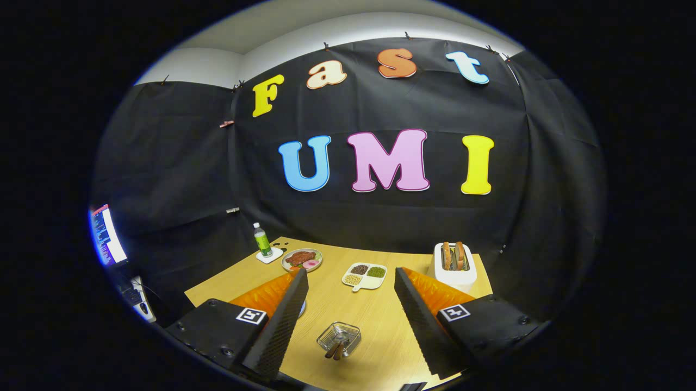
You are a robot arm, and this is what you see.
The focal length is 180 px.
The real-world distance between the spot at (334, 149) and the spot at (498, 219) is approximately nine hundred seventeen millimetres.
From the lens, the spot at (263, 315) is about sixty-six millimetres away.
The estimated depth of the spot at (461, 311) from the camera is sixty-three millimetres.
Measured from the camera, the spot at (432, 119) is six hundred twenty-seven millimetres away.
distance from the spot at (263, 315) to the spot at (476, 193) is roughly eight hundred sixty-three millimetres
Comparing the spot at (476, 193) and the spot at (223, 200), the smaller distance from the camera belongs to the spot at (476, 193).
